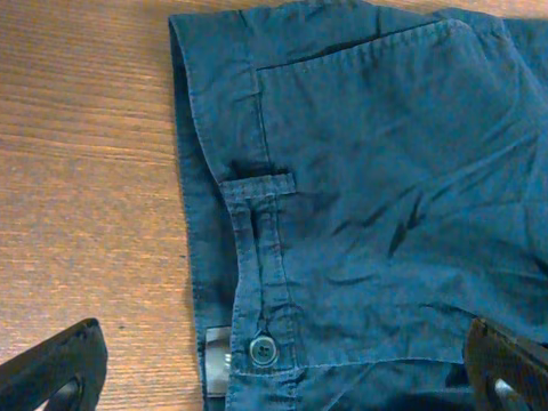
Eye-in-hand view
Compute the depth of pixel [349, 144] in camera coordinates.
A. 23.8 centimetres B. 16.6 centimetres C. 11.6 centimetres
A
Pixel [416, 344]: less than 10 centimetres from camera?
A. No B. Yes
A
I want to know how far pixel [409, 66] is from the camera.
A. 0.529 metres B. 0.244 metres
B
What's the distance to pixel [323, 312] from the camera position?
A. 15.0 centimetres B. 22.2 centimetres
B
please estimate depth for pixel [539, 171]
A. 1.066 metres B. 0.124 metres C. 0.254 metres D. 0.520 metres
C
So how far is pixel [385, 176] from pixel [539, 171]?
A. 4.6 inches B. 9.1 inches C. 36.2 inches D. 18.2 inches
A
